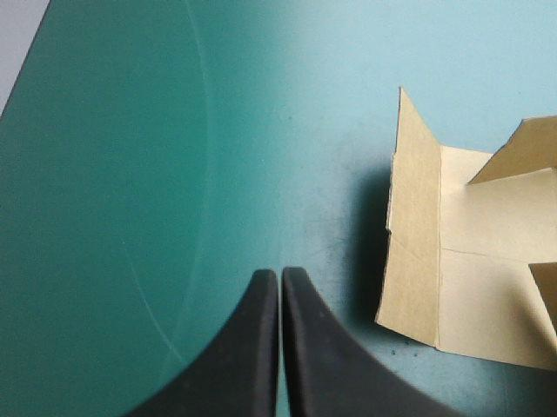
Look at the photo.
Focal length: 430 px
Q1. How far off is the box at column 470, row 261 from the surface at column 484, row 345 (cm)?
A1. around 6.0 cm

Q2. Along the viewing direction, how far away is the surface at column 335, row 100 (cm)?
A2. around 39.0 cm

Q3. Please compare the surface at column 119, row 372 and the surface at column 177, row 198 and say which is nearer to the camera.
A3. the surface at column 119, row 372

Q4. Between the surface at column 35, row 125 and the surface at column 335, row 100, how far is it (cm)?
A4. around 25.6 cm

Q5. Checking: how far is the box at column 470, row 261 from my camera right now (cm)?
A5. around 33.0 cm

